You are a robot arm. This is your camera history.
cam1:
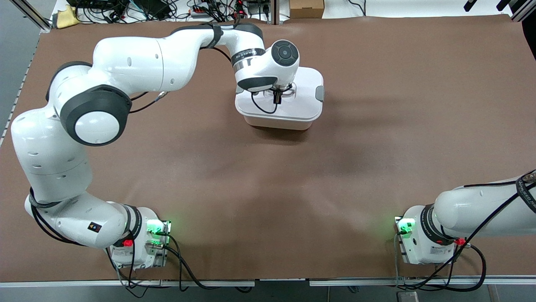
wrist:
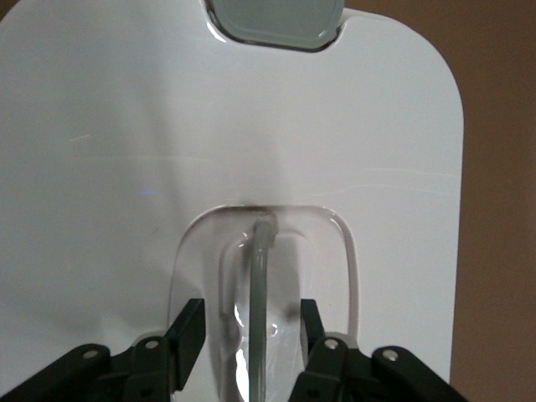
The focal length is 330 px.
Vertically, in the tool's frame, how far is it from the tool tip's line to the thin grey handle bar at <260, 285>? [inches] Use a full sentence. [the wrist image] Relative to where the jaws point in the wrist view, the thin grey handle bar at <260, 285> is 1.0 inches up.
